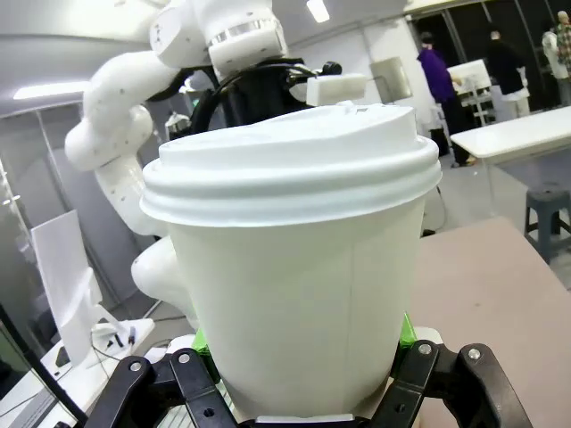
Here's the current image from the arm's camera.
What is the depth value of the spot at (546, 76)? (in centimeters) The spot at (546, 76) lies at roughly 439.1 cm from the camera.
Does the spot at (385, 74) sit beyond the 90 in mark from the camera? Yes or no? yes
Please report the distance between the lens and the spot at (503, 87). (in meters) From where the picture was taken, the spot at (503, 87) is about 3.209 m away.
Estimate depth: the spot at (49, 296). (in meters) From the lens, the spot at (49, 296) is about 0.598 m away.
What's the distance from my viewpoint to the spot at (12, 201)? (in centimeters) The camera is separated from the spot at (12, 201) by 197.7 cm.
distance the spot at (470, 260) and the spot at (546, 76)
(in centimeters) distance from the spot at (470, 260) to the spot at (546, 76) is roughly 672.4 cm
